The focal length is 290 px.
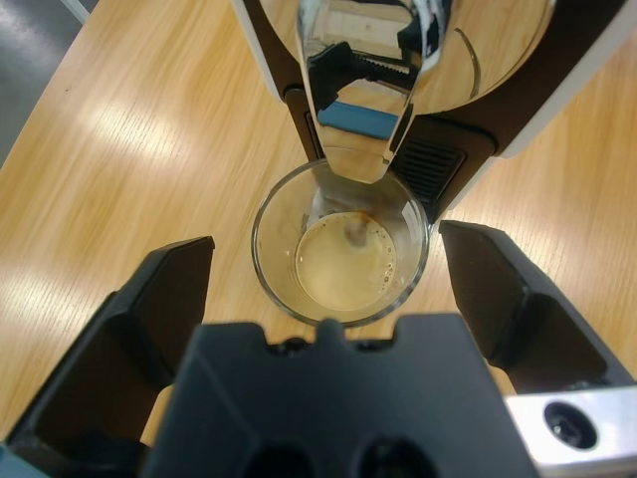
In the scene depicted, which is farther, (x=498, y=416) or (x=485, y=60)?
(x=485, y=60)

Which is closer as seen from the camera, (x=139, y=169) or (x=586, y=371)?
(x=586, y=371)

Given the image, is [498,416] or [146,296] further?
[146,296]

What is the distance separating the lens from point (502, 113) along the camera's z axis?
91 millimetres

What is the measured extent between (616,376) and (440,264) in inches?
6.55

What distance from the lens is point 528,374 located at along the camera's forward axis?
0.078 m

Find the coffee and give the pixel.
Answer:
[345, 263]

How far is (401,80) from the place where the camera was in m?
0.064

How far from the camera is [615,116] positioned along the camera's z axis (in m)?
0.222

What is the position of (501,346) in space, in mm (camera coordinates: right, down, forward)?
(49, 25, 82)

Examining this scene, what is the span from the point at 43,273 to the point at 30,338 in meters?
0.056

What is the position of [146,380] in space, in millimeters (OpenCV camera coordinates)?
(-49, 34, 80)

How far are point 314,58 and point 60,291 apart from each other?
300 mm

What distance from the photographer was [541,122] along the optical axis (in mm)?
90

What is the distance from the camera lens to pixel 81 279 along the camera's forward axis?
0.818 feet

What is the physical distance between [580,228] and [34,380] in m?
0.444

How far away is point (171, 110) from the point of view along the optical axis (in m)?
0.270

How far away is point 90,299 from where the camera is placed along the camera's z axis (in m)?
0.245
